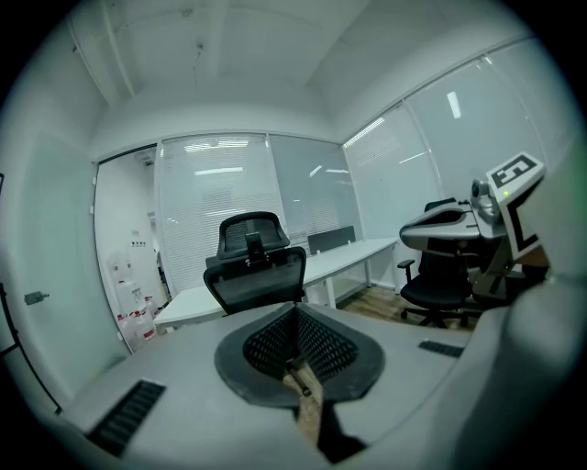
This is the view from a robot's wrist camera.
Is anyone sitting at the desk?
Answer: No, nobody is sitting there.
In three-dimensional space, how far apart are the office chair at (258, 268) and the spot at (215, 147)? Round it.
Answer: 5 feet.
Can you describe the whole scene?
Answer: A fisheye camera looks out over a pale surface with a dark, mesh-lined opening towards a white-walled office. A black mesh chair stands by a long white desk, with another black chair further right near a grey and white mechanical arm carrying a black-and-white marker. Glass partitions with blinds line the back, and an opening on the left shows some large water bottles.
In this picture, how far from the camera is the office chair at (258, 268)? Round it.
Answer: 2 feet.
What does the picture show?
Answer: It's a wide, fisheye view of an office with glass partitions, a white desk, black mesh chairs and a robotic-looking arm on the right.
